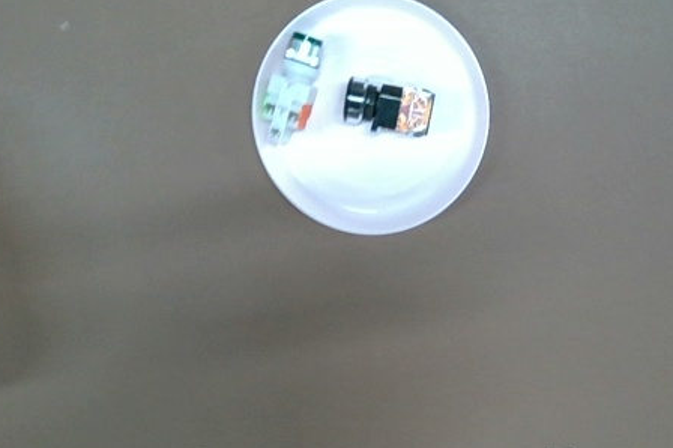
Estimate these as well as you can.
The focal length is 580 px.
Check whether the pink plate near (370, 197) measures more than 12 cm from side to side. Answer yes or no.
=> yes
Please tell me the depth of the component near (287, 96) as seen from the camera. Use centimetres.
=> 43.2 cm
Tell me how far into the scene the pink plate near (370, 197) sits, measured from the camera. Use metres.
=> 0.484 m
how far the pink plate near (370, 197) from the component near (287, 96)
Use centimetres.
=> 10.5 cm
